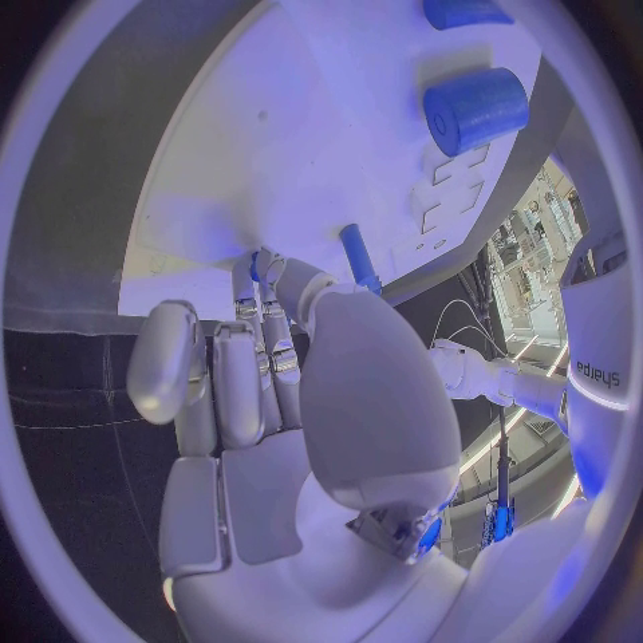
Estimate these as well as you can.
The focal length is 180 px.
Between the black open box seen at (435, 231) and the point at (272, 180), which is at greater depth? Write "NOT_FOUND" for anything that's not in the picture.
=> NOT_FOUND
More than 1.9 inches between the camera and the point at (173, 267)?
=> Yep
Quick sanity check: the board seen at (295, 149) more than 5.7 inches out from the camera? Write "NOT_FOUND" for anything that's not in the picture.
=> Nope
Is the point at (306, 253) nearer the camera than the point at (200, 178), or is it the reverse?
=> The point at (200, 178)
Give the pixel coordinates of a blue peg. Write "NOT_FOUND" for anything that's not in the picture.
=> (359, 256)
